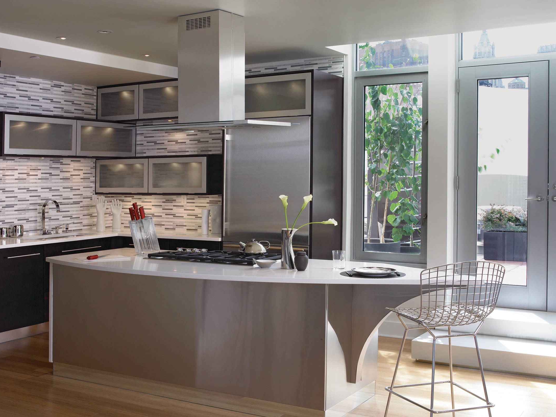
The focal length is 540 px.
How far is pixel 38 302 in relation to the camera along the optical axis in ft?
16.5

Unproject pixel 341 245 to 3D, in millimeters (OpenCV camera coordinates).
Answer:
(631, 364, 5373)

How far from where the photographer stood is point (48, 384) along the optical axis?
150 inches

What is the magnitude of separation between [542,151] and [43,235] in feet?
16.0

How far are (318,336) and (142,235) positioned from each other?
1.62m

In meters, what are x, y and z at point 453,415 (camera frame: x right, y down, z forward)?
(1.04, 1.22, 3.21)

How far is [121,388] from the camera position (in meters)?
3.77

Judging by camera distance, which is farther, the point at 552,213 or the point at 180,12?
the point at 552,213

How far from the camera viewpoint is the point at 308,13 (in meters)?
3.96

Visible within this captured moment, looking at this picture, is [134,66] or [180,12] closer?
[180,12]

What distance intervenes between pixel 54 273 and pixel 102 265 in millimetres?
730

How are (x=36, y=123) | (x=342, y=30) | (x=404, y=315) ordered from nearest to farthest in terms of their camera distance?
(x=404, y=315) → (x=342, y=30) → (x=36, y=123)

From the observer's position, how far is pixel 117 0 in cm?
359

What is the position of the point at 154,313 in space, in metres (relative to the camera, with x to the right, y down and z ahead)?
(-0.82, 0.70, 3.57)

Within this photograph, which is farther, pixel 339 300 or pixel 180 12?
pixel 180 12

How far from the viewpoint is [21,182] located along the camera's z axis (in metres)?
5.52

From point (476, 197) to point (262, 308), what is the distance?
2.74 metres

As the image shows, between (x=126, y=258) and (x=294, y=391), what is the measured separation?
4.97 feet

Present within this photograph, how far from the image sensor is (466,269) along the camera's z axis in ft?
15.5

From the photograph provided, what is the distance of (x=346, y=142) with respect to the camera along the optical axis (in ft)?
17.8

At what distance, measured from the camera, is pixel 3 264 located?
186 inches

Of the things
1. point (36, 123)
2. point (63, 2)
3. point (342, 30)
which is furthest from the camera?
point (36, 123)

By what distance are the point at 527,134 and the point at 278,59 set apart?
2.47 m
